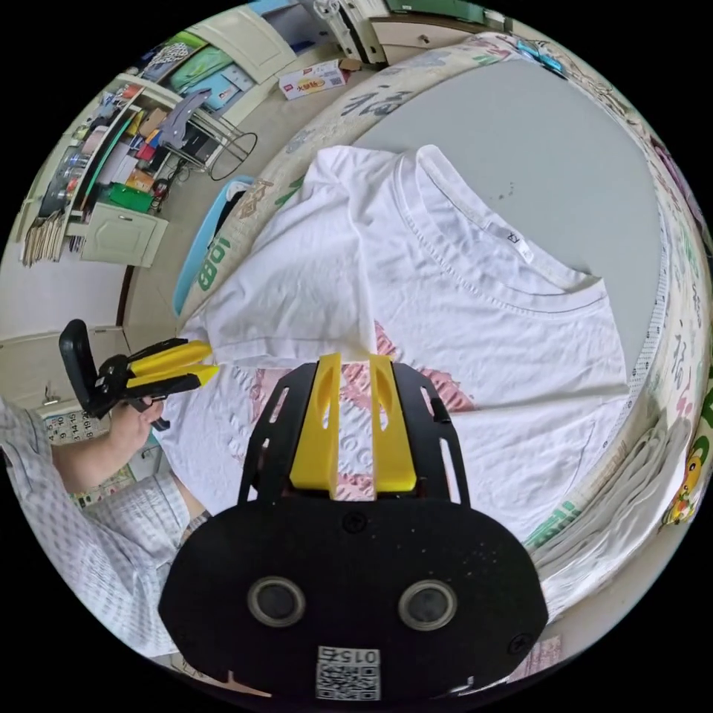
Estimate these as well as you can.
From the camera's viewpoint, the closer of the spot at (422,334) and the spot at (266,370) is the spot at (422,334).
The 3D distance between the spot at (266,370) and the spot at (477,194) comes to 30.4 cm.
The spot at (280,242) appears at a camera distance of 19.2 cm.
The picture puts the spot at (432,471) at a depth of 6.1 cm.
